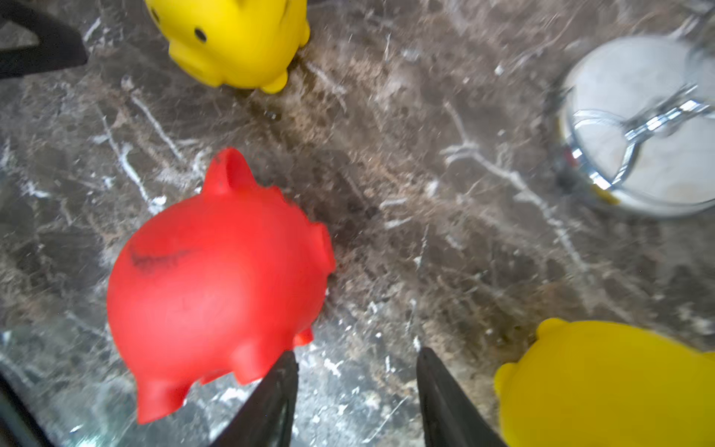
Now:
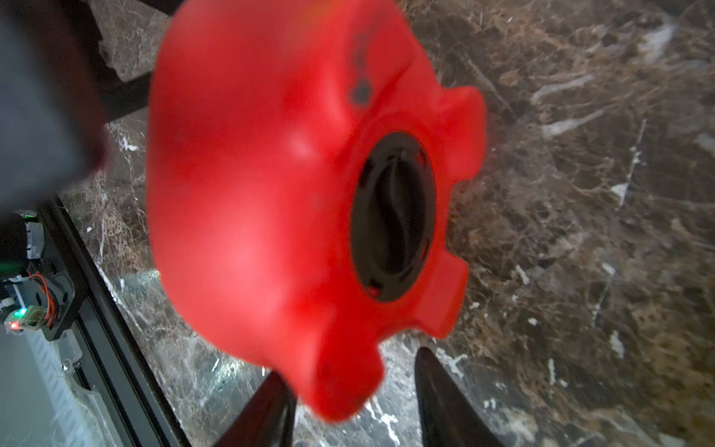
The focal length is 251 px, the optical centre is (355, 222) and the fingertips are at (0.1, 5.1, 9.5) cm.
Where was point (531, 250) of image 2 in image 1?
[378, 292]
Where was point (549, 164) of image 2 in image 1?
[387, 244]
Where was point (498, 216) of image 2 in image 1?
[362, 272]
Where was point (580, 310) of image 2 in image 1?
[401, 326]
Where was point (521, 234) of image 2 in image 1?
[373, 283]
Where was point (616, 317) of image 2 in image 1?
[416, 328]
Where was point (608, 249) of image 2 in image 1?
[413, 291]
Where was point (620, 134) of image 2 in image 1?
[417, 231]
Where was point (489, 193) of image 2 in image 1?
[357, 258]
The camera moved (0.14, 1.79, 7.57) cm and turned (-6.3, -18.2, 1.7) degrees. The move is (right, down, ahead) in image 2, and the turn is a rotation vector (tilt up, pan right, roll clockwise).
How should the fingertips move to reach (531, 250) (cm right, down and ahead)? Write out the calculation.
Same point in image 1: (378, 292)
Lens distortion: small
Corrected for the turn = (378, 292) rotated by (6.3, 18.2, -1.7) degrees = (464, 265)
Parallax in x = 464 - 531 = -67 px
Pixels from centre = 464 - 355 = 109 px
Depth = (focal length · move right - pixels from centre · move ahead) / parallax = (251 · 0.14 - 109 · 7.57) / (-67) = (35.14 - 825.13) / (-67) = -789.99 / (-67) = 11.8 cm
Right of the camera = (x - centre x) · depth / focal length = (531 - 355) · 11.8 / 251 = 8.3 cm
Down from the camera = (y - centre y) · depth / focal length = (250 - 222) · 11.8 / 251 = 1.3 cm
Offset = (right, down, depth) - fingertips = (8.3, 1.3, 11.8) - (0.1, 5.1, 9.5) = (8.2, -3.8, 2.3) cm
Between the fingers? no
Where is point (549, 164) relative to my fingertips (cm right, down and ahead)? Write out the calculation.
Same point in image 1: (387, 244)
Lens distortion: small
Corrected for the turn = (387, 244) rotated by (6.3, 18.2, -1.7) degrees = (475, 215)
Parallax in x = 475 - 549 = -74 px
Pixels from centre = 475 - 355 = 120 px
Depth = (focal length · move right - pixels from centre · move ahead) / parallax = (251 · 0.14 - 120 · 7.57) / (-74) = (35.14 - 908.4) / (-74) = -873.26 / (-74) = 11.8 cm
Right of the camera ≈ 9.1 cm
Down from the camera ≈ -2.5 cm
Offset = (right, down, depth) - fingertips = (9.1, -2.5, 11.8) - (0.1, 5.1, 9.5) = (9.0, -7.6, 2.3) cm
Between the fingers? no
